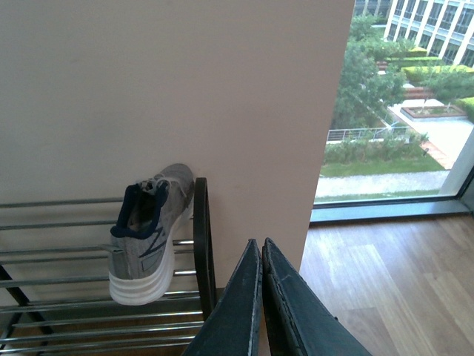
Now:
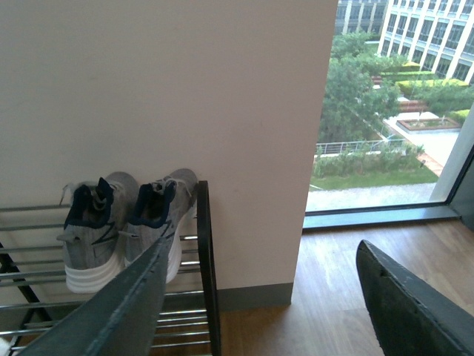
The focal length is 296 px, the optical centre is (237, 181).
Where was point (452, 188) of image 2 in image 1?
[465, 182]
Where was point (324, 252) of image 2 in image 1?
[329, 247]
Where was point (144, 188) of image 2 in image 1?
[130, 190]
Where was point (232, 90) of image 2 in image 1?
[233, 78]
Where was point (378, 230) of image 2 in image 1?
[385, 224]
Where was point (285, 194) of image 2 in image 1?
[290, 192]
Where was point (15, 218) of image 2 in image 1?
out of view
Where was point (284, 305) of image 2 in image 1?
hidden
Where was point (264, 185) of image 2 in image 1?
[267, 183]
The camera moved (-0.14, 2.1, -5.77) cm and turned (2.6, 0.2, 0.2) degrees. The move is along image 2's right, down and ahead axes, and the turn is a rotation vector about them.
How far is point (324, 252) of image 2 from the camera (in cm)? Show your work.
In image 1: (329, 247)
Lens distortion: small
Without the rotation = (329, 247) rotated by (-2.6, -0.2, -0.2) degrees = (329, 261)
Shift in y = 261 - 252 = 9 px, too small to triangulate
Depth by eye ~ 119.9 cm
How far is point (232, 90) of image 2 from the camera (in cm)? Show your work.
In image 1: (233, 78)
Lens distortion: small
Without the rotation = (233, 78) rotated by (-2.6, -0.2, -0.2) degrees = (232, 93)
Shift in y = 93 - 90 = 3 px, too small to triangulate
Depth by eye ~ 54.5 cm
